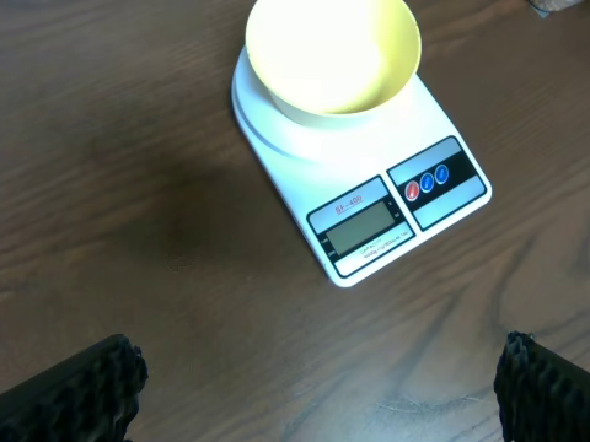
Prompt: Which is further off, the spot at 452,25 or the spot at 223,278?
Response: the spot at 452,25

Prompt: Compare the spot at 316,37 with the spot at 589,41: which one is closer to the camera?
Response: the spot at 316,37

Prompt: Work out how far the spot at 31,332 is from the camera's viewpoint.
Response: 293 mm

